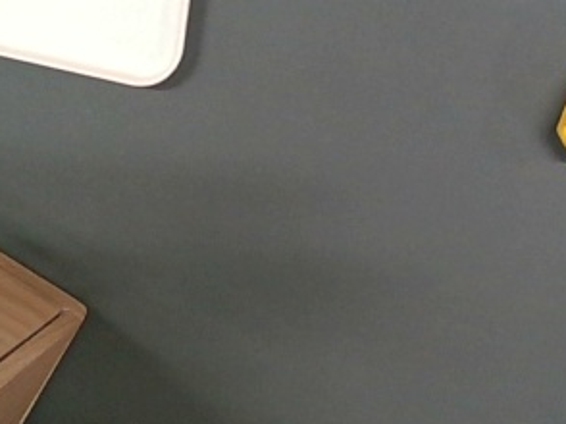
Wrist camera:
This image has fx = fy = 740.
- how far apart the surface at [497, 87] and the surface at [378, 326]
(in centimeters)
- Best guess: 21.2 centimeters.
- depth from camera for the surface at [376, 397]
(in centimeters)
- 61.5 centimeters.
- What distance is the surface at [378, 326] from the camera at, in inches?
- Maybe 23.5 inches.
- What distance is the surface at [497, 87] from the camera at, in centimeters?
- Approximately 52.2 centimeters.
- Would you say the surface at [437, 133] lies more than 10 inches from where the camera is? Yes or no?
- Yes.
